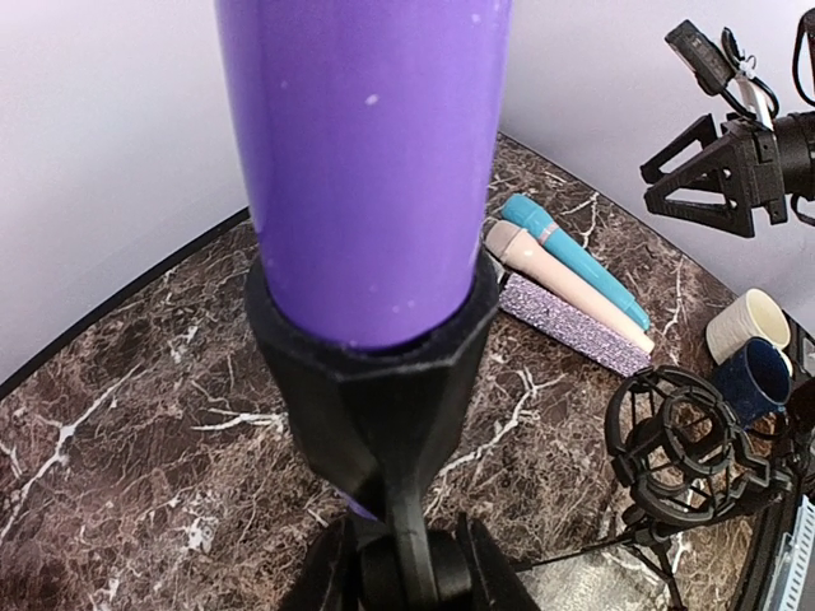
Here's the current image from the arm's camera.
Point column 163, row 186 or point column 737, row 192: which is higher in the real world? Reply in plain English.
Point column 737, row 192 is higher.
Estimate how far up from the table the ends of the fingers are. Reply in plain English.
The drop is 255 mm.
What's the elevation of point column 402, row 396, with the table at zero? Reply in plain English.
It's 297 mm up.
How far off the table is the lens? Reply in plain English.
It's 360 mm up.
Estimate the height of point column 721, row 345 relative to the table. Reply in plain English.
Its height is 26 mm.
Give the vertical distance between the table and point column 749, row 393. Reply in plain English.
It's 71 mm up.
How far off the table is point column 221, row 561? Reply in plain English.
It's 0 mm up.
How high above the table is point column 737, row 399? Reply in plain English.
It's 49 mm up.
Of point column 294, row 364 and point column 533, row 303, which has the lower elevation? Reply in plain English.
Point column 533, row 303 is lower.
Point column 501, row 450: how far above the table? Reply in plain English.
Its height is 0 mm.
